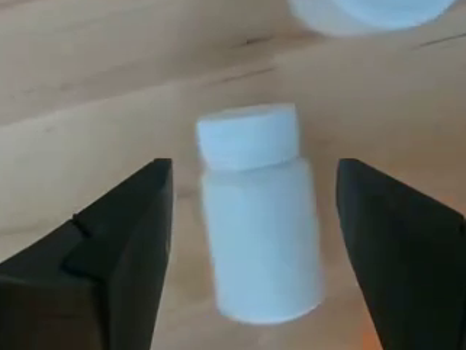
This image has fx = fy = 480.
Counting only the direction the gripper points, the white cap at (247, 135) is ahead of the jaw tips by 4.6 cm.
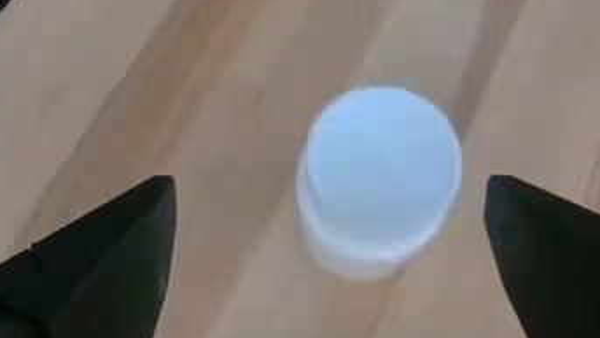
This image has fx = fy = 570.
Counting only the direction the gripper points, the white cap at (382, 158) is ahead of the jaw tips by 2.3 cm.
